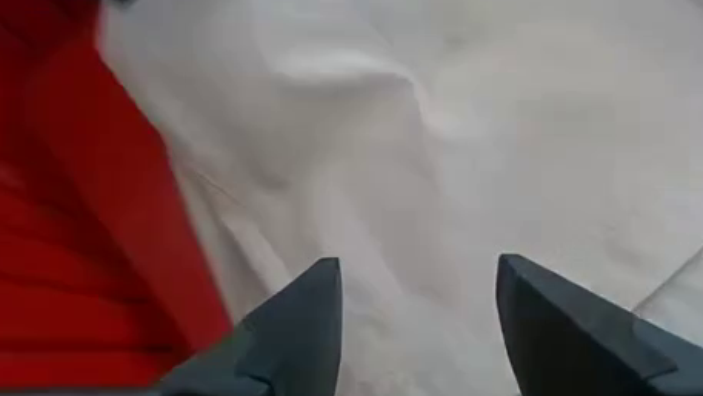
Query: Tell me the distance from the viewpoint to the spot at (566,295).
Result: Roughly 8 cm
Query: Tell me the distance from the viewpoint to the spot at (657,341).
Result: Roughly 6 cm
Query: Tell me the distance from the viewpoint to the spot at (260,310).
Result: Roughly 8 cm
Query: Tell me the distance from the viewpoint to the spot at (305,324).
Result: Roughly 7 cm
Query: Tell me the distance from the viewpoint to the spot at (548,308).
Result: Roughly 8 cm
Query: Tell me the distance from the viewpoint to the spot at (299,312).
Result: Roughly 8 cm
